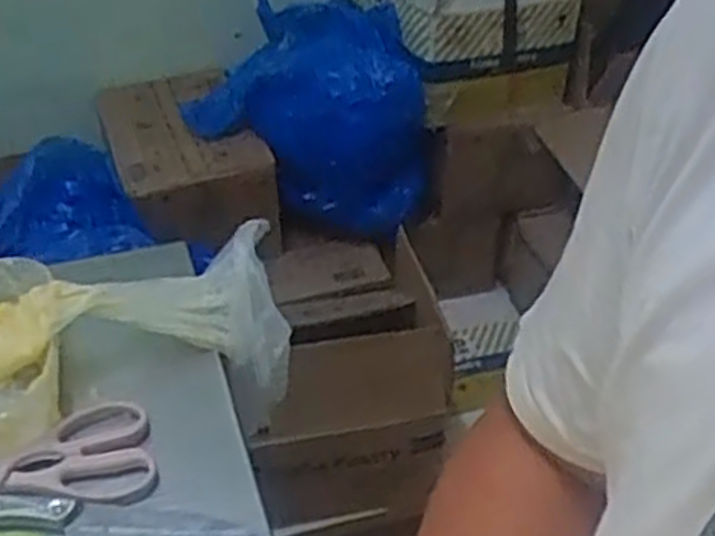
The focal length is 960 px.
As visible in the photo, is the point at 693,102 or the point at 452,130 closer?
the point at 693,102

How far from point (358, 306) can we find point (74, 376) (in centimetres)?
87.6

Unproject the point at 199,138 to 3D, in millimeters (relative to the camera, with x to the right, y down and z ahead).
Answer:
(-270, -221, 1629)

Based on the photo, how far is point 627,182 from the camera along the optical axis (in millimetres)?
334

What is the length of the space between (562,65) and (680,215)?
1524 millimetres

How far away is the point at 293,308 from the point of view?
5.241ft

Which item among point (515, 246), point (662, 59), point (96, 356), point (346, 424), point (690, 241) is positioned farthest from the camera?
point (515, 246)

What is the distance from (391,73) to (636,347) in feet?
4.564

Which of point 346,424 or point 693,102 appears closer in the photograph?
point 693,102

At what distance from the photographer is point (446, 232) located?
184.7cm

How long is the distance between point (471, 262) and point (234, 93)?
0.611m

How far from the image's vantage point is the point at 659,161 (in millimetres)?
308

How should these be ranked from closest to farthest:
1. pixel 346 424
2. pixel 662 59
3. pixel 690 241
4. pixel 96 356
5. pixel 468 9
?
1. pixel 690 241
2. pixel 662 59
3. pixel 96 356
4. pixel 346 424
5. pixel 468 9

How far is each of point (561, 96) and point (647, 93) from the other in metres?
1.500

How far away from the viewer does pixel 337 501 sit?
1508 millimetres

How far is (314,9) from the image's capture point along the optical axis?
5.177 feet

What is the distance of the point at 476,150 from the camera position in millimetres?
1737

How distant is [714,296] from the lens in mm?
264

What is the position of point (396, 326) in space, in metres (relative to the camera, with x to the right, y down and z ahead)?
(0.057, 0.087, 1.429)

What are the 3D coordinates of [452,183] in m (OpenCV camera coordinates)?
(0.173, -0.154, 1.753)

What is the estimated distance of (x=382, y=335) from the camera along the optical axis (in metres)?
1.379

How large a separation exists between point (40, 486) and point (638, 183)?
0.450 meters

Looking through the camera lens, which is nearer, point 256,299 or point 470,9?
point 256,299
